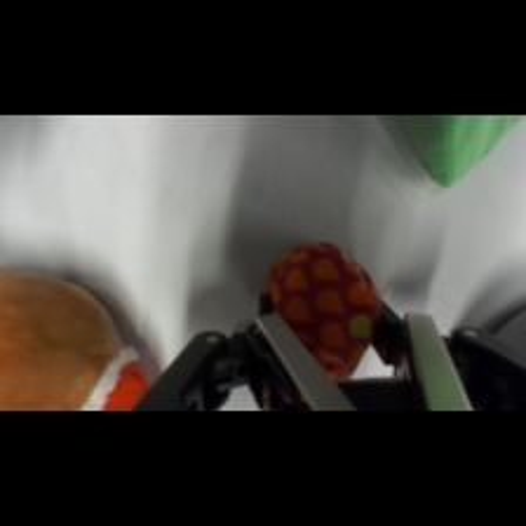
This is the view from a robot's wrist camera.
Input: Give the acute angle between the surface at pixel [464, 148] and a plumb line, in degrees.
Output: 56°
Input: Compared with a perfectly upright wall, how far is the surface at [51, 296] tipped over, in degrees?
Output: 6°
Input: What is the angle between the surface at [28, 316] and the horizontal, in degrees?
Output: 63°
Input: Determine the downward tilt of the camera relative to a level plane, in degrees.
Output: 76°
